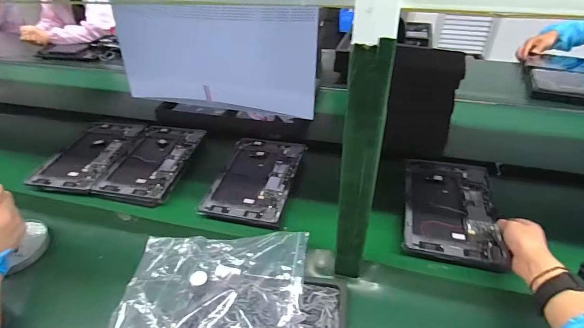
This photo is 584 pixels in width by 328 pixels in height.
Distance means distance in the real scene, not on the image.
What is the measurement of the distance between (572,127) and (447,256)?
3.281 feet

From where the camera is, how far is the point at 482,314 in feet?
1.81

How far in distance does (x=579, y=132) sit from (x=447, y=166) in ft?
2.62

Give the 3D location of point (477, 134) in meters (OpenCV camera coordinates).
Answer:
(0.751, -0.120, 1.385)

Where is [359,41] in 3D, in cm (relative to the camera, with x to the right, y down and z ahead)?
(6.4, -11.8, 32.8)

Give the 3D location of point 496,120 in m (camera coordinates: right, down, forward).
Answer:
(0.795, -0.169, 1.331)

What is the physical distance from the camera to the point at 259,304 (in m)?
0.52

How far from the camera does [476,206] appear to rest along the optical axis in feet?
2.18

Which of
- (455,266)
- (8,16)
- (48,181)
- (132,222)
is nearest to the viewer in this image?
(455,266)

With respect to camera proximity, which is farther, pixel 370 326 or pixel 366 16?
pixel 370 326

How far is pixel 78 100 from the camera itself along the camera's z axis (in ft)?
7.02

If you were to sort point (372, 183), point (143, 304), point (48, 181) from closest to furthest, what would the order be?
point (372, 183), point (143, 304), point (48, 181)

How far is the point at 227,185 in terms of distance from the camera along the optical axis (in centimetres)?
73.7

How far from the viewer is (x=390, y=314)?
2.007 ft

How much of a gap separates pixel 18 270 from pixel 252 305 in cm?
42.7

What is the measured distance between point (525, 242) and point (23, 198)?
91.2 centimetres

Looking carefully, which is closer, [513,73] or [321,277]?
[321,277]

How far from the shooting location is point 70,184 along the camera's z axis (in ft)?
2.49

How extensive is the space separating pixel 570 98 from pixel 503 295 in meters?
0.86

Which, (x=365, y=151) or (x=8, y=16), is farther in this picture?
(x=8, y=16)

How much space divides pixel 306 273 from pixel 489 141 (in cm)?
114.9

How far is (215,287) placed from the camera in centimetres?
53.7

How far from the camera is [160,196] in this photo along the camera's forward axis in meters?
0.72
